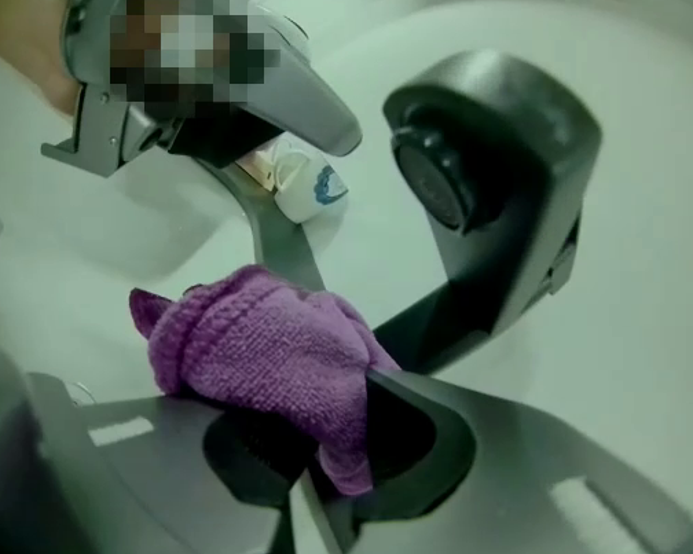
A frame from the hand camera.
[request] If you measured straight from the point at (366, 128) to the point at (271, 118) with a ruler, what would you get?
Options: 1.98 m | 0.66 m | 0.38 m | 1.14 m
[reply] 0.38 m
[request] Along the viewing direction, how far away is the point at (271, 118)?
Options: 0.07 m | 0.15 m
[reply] 0.07 m
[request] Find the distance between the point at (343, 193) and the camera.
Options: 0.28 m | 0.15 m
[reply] 0.28 m
